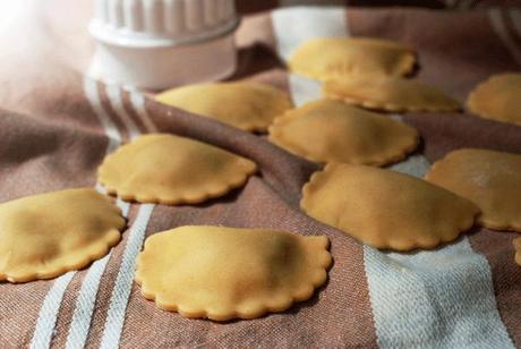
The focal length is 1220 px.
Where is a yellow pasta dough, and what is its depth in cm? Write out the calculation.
Pixel: (231, 271)
Edges: (136, 273), (326, 269)
Span in pixels = √((326 − 136)² + (273 − 269)²) = 190 px
True span ≈ 7.4 cm
Distance = focal length × true span ÷ span in pixels = 1220 × 7.4 ÷ 190 = 47.5 cm
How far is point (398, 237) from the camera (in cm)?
50.1
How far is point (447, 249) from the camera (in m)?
0.50
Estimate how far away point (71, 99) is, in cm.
61.4
